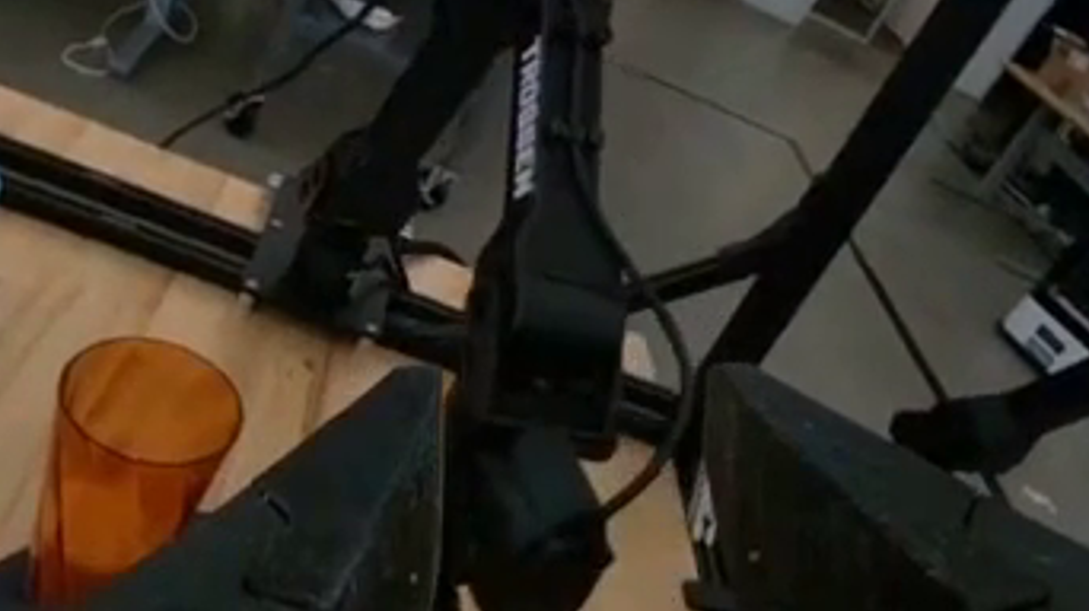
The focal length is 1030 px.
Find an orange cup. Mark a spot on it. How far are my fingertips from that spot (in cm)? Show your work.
Where the fingertips would meet: at (595, 419), depth: about 11.0 cm
Orange cup: at (151, 408), depth: about 53.8 cm
Ahead = object depth - fingertip depth = 53.8 - 11.0 = 42.8 cm
Right of the fingertips: about -19.2 cm
Down from the fingertips: about 6.9 cm
Straight-line distance = sqrt(ahead^2 + right^2 + down^2) = sqrt(42.8^2 + (-19.2)^2 + 6.9^2) = 47.4 cm
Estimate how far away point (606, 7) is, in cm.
59.6
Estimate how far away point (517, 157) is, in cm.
56.1
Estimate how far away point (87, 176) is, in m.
0.908
